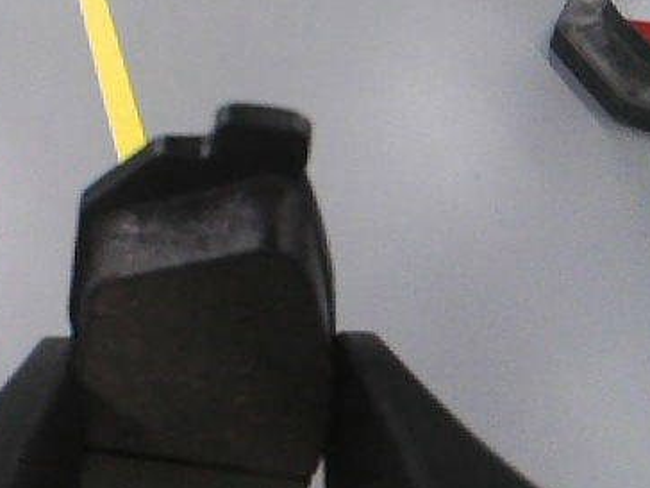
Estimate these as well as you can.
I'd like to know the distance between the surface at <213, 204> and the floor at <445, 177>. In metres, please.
1.389 metres
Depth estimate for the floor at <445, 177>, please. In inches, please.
58.5 inches
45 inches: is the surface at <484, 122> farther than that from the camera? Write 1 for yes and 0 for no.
1
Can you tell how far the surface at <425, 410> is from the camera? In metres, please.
0.116 metres
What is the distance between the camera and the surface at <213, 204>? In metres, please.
0.116 metres
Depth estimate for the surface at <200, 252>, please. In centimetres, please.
10.9 centimetres
